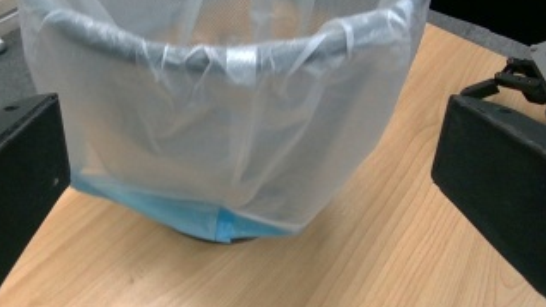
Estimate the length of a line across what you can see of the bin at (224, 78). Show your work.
Real span ≈ 18.3 cm
Edge pixels: (31, 73), (406, 73)
Span in pixels = 406 − 31 = 375 px
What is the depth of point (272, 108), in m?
0.157
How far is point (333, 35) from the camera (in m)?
0.147
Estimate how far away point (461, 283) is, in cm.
34.3
